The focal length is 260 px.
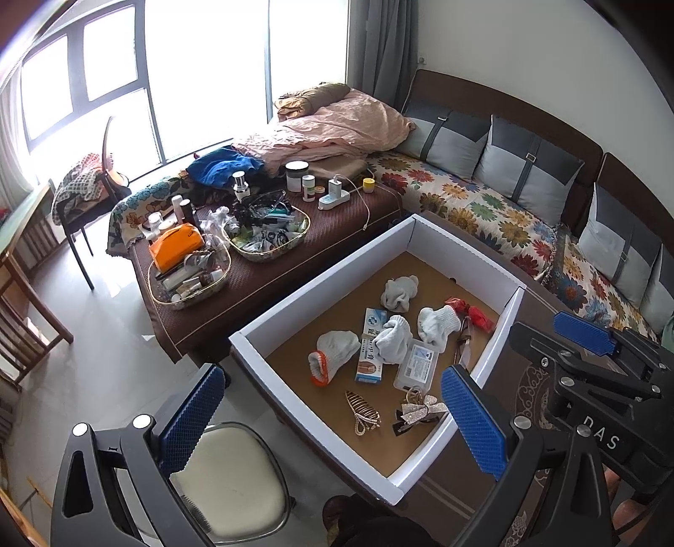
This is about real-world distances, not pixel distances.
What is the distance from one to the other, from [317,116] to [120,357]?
158.1 cm

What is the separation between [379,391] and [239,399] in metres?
0.690

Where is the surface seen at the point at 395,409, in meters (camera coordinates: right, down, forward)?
(0.108, 0.193, 0.388)

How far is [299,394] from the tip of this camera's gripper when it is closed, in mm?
310

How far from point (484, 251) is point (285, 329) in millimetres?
615

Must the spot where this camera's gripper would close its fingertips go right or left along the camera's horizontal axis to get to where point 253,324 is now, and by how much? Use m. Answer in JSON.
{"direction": "left", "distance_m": 0.115}

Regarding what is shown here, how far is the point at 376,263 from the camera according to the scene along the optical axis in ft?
1.839

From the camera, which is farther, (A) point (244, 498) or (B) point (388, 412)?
(A) point (244, 498)

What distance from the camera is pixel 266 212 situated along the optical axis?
0.736m

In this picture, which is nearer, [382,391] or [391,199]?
[382,391]

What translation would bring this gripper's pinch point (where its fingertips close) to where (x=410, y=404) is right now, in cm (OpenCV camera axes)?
(12.1, 13.3, 22.0)

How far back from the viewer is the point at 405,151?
1.314 m

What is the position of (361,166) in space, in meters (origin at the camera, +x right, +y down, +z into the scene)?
(0.137, -0.544, 1.024)

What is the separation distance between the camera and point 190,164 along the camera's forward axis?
909mm

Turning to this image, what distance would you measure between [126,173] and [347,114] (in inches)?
93.00

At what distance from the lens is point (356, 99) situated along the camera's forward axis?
3.968 feet

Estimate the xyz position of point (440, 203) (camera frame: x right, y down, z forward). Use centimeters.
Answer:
(47.7, -38.3, 100.0)

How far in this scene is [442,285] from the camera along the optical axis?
1.874 ft

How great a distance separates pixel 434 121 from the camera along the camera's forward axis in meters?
1.177

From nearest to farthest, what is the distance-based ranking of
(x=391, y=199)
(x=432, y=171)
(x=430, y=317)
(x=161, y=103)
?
(x=430, y=317) → (x=391, y=199) → (x=432, y=171) → (x=161, y=103)

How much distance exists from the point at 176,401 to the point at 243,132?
11.271 feet

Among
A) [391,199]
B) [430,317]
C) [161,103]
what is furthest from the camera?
[161,103]

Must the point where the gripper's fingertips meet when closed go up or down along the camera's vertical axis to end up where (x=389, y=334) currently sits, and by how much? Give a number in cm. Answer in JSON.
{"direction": "down", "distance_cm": 3.2}

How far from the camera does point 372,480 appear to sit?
237 mm

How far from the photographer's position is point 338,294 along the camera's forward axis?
51.1cm

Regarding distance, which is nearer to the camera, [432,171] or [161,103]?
[432,171]

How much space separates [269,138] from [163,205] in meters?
0.555
